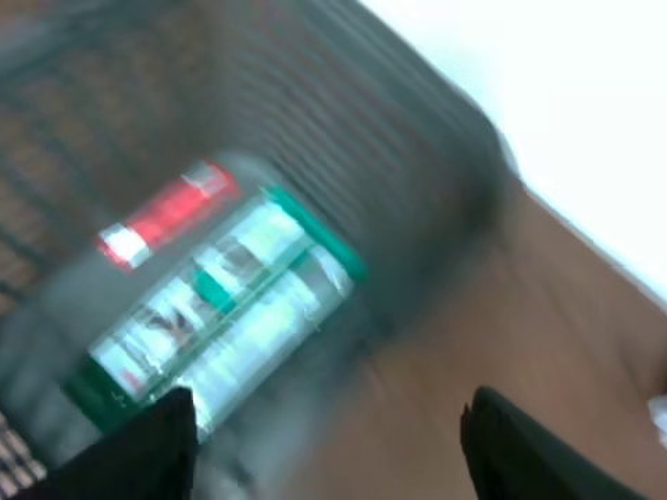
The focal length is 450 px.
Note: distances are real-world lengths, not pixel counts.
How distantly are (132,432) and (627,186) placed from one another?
1.935ft

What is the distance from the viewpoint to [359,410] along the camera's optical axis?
49.9cm

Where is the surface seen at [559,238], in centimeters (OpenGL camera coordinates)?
(31.0, 1.6, -62.1)

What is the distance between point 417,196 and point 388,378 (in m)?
0.219

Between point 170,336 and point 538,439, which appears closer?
point 538,439

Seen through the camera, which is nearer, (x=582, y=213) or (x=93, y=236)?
(x=93, y=236)

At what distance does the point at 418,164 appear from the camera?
39.0cm

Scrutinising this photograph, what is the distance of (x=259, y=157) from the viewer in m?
0.535

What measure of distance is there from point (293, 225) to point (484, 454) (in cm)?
44.3

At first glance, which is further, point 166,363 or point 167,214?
point 167,214

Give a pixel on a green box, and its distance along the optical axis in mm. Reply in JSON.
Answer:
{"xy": [229, 313], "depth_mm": 469}

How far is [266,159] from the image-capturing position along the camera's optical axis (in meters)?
0.533

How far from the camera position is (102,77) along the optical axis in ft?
1.077

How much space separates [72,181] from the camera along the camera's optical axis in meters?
0.377

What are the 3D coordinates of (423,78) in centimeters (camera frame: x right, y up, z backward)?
(6.4, 12.4, -32.5)

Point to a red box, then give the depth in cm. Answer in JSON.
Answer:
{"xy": [167, 217], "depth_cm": 49.5}

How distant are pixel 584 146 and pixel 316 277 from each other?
1.132ft

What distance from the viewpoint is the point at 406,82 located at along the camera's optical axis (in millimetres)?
335

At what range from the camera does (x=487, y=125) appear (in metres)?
0.324
